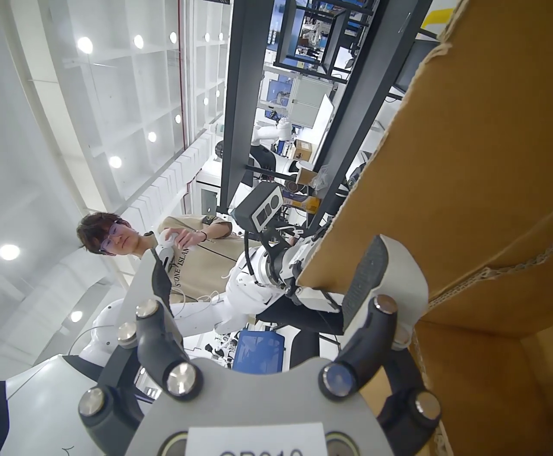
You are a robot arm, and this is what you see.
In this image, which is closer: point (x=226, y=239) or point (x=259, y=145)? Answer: point (x=226, y=239)
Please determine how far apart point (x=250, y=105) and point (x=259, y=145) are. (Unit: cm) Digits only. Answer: 78.7
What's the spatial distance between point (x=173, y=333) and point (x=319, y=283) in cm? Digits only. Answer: 14.4
